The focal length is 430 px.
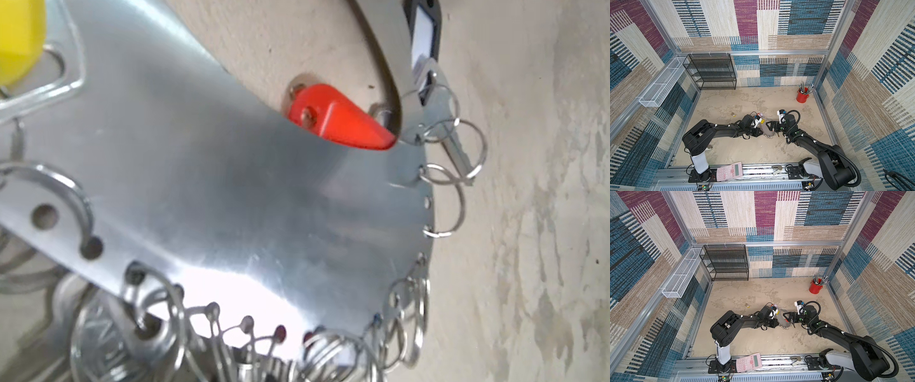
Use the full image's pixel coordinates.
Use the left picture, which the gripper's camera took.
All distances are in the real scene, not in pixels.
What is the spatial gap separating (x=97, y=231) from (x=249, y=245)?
0.117 ft

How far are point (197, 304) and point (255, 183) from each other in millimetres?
29

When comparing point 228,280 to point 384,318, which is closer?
point 228,280

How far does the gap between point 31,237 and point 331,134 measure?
7.9cm

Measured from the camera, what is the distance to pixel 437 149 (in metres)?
0.169

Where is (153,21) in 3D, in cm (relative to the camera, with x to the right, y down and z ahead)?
(-3.4, -3.5, 8.7)

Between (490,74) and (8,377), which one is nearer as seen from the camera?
(8,377)

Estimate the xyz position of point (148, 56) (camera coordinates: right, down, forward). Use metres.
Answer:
(-0.034, -0.027, 0.086)

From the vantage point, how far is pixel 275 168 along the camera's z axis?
10.7 centimetres

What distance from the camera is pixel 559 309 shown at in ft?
0.790

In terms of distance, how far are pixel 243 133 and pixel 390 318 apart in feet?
0.236

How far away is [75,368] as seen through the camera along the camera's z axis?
0.080 metres

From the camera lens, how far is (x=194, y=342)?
9.4cm

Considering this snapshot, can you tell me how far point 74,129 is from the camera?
0.248 feet

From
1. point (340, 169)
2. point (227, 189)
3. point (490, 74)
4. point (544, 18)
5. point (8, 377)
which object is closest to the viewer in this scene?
point (8, 377)

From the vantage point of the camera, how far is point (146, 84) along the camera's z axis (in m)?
0.086

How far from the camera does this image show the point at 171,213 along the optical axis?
0.293 feet
